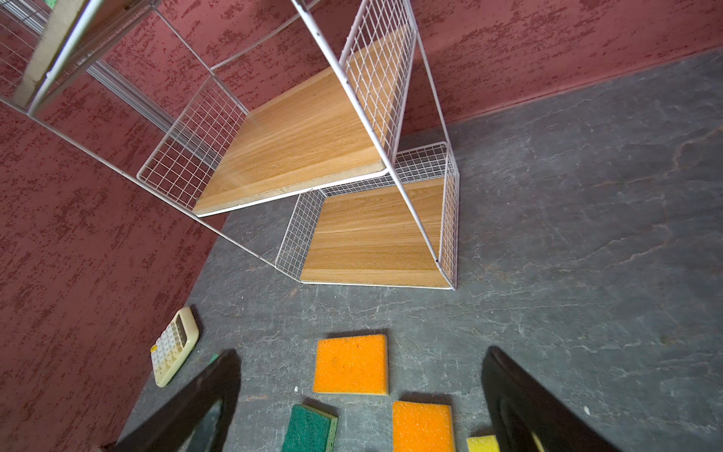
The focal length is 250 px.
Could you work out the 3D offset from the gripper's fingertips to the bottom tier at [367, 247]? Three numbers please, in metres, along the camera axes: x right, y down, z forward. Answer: (0.020, -0.003, 0.370)
